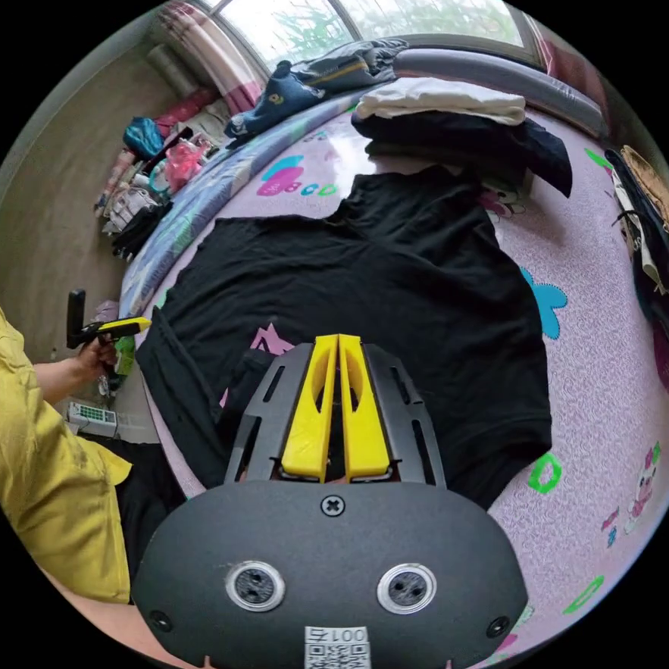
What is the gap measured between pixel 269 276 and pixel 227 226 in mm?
300

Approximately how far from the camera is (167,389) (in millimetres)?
352

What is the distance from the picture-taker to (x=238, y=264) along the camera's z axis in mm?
395

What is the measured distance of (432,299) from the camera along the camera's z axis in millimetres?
229

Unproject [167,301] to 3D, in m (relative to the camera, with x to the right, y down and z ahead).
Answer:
(-0.465, -0.093, 0.483)

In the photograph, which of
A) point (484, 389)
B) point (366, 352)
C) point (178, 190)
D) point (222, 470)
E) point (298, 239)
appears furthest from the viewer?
point (178, 190)

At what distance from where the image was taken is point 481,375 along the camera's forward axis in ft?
0.602

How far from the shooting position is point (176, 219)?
2.102 feet

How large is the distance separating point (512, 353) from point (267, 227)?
46.4 cm

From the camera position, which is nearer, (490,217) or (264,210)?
(490,217)

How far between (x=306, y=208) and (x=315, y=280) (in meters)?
0.204

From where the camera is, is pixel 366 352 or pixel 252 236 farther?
pixel 252 236

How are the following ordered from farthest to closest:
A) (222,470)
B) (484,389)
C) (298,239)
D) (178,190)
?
(178,190), (298,239), (222,470), (484,389)

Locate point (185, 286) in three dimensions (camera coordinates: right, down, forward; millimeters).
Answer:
(-390, -129, 468)

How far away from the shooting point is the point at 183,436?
28.9cm

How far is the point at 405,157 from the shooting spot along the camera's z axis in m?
0.346

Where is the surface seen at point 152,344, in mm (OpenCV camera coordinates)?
(-480, 24, 440)

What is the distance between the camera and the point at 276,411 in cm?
7.4

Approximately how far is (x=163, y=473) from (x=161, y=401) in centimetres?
14.9

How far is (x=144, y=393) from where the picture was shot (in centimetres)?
40.2

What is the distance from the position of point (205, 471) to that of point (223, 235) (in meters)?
0.532

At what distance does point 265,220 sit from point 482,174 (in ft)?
1.377

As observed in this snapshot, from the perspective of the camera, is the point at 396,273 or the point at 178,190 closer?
the point at 396,273
